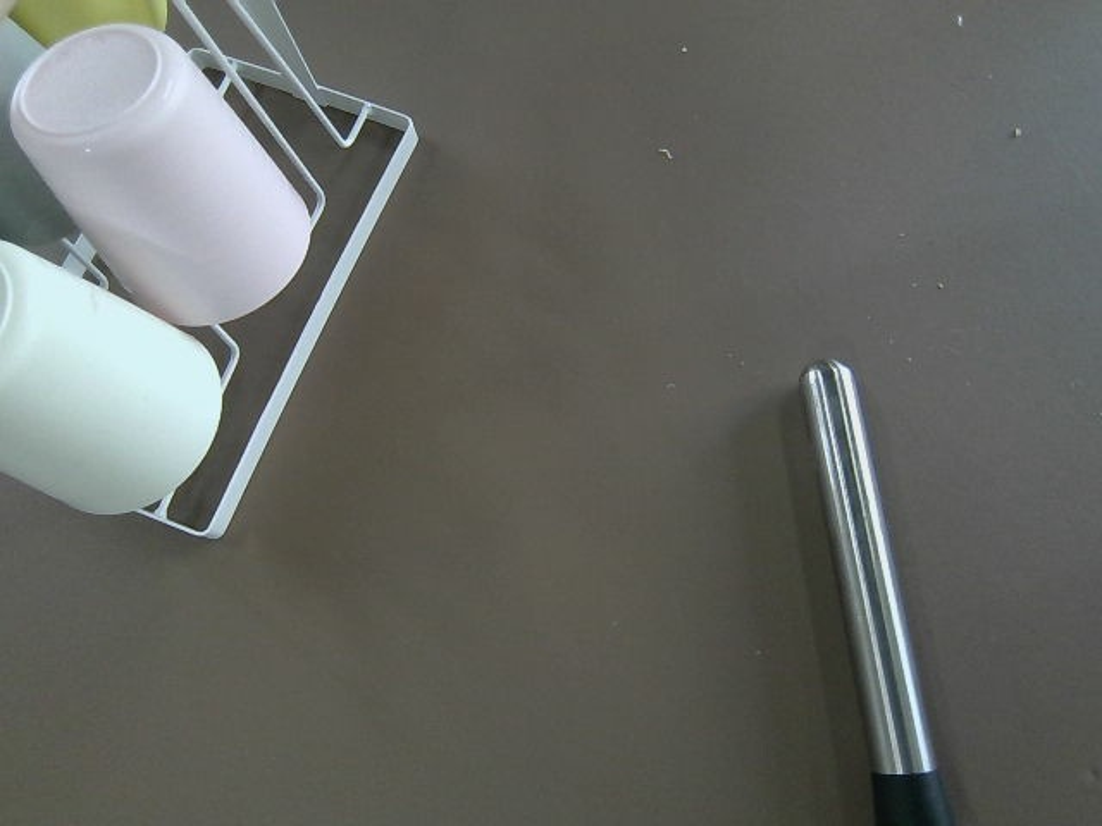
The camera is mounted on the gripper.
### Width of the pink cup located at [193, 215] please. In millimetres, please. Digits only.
63

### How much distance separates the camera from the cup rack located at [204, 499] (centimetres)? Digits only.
37.1

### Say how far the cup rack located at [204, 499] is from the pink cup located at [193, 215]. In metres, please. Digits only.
0.157

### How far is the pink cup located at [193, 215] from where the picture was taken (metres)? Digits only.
0.262

